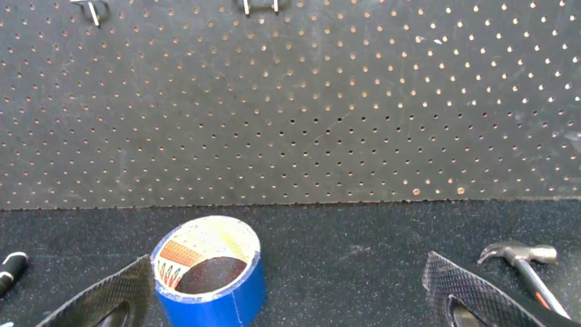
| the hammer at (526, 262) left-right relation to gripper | right |
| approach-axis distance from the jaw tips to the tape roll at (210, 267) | 13.6 cm |
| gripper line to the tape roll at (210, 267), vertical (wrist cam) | down 15.3 cm |
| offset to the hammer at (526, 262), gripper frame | right 20.7 cm / down 12.4 cm / forward 12.0 cm |
